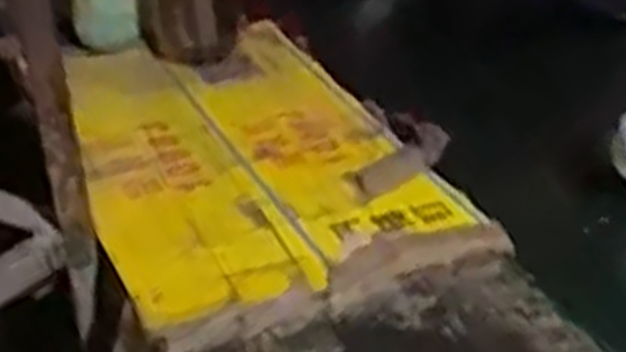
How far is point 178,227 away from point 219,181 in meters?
0.071

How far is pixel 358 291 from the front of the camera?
685mm

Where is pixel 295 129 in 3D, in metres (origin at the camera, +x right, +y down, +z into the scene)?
(-0.013, -0.036, 0.896)

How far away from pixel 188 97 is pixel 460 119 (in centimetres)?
25.2

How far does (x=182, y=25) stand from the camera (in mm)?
1054

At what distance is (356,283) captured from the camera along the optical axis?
0.691 meters

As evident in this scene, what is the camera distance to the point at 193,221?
76.1 cm

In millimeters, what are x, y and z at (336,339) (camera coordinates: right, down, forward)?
(13, 91, 650)

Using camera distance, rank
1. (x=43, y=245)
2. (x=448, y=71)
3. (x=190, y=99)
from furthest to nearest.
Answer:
(x=448, y=71)
(x=190, y=99)
(x=43, y=245)

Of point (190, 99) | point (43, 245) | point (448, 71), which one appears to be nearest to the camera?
point (43, 245)

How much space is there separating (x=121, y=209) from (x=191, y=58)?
0.279 m

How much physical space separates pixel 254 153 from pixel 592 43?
0.336 meters

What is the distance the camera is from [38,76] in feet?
2.258

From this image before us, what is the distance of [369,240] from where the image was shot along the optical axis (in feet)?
2.407

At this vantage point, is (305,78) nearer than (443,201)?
No

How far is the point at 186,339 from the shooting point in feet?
2.130

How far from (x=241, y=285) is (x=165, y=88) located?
0.318 meters

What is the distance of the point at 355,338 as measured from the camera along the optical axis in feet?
2.130

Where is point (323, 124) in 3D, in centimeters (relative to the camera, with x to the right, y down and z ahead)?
(0.8, -4.0, 89.9)

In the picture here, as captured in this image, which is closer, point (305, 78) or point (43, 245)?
point (43, 245)

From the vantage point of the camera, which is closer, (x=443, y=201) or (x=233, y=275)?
(x=233, y=275)

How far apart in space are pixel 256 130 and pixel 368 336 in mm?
284

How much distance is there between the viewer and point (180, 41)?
1.045m
